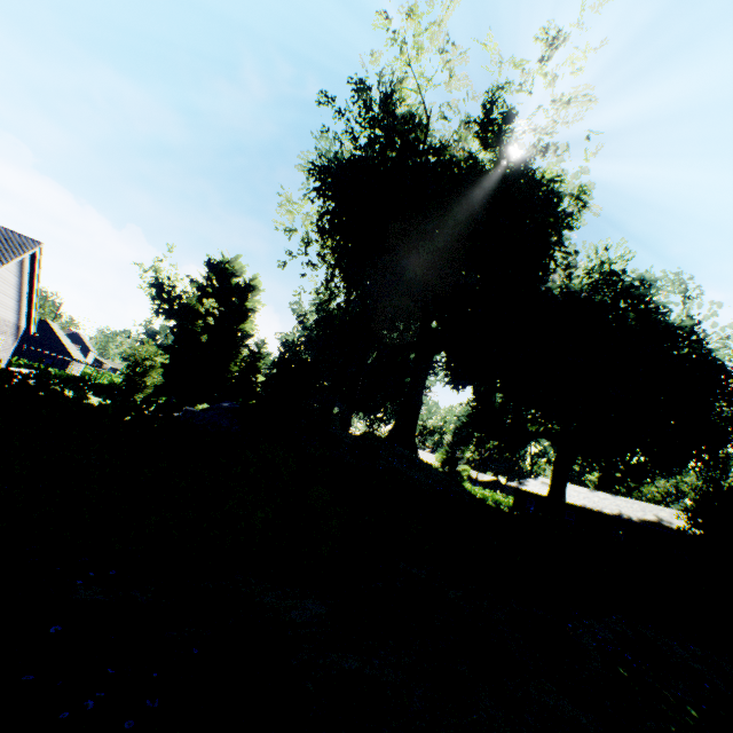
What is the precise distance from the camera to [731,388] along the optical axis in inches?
1086

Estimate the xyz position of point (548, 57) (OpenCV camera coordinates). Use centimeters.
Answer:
(723, -1230, 1460)

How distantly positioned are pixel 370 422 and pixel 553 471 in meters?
34.4

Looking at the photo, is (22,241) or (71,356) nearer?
(22,241)

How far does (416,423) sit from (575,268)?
17845 millimetres

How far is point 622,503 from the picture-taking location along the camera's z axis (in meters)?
39.3

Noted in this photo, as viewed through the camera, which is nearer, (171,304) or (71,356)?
(171,304)

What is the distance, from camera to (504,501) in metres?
76.9

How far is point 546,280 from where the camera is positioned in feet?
90.8

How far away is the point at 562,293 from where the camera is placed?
30.6 meters

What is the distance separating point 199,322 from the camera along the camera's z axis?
1715 inches

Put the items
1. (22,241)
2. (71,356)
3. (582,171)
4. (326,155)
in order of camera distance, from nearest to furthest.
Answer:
(22,241)
(326,155)
(582,171)
(71,356)

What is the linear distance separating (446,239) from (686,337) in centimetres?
2164

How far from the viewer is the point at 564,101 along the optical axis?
52.4 feet

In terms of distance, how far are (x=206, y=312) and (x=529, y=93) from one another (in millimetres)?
43650

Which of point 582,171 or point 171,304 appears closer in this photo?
point 582,171

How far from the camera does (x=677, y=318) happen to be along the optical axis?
28.2m

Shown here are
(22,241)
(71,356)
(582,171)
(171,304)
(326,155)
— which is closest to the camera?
(22,241)

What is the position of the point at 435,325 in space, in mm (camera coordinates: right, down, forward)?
(7994, -4691, 42281)

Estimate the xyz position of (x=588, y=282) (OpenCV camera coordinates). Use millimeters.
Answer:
(18008, -6840, 29781)

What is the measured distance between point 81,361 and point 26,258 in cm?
5066

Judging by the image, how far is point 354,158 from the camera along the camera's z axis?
16.9m

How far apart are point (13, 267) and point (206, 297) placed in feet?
108
